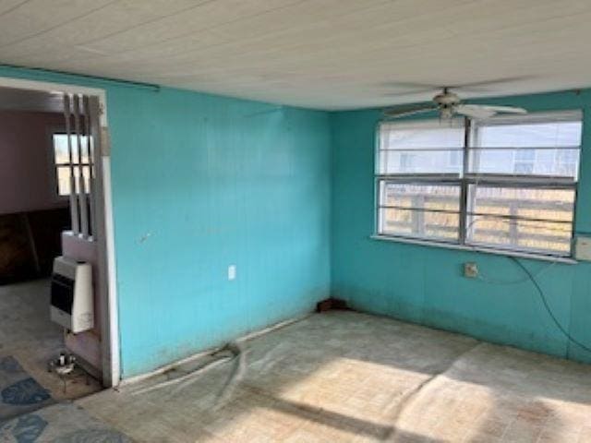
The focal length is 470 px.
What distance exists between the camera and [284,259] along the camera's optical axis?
4691 millimetres

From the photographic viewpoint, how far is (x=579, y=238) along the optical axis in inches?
145

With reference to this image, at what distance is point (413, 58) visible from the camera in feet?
8.20

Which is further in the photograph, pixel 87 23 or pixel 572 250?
pixel 572 250

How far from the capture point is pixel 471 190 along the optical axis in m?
4.24

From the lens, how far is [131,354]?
134 inches

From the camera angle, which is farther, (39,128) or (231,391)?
(39,128)

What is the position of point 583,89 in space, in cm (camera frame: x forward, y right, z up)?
(357, 221, 101)

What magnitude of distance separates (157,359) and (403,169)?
9.46 ft

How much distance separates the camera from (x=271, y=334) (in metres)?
4.38

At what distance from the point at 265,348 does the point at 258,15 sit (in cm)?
293

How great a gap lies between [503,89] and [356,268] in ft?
7.61

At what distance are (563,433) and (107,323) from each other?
9.80 feet

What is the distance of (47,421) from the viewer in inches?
112

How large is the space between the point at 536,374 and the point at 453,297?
1024mm

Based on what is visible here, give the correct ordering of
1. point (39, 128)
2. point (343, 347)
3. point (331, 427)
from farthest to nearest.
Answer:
1. point (39, 128)
2. point (343, 347)
3. point (331, 427)

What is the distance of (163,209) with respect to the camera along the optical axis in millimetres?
3527

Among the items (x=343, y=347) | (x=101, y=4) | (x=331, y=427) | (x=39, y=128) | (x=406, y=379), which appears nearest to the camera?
(x=101, y=4)

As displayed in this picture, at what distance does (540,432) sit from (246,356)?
2146 millimetres

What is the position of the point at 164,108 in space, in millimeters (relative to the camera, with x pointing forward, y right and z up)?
(3459, -971, 841)

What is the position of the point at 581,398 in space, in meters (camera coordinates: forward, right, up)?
(3.14, 1.93, -1.19)

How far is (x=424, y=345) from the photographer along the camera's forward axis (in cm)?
409

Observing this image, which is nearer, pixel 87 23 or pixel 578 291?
pixel 87 23
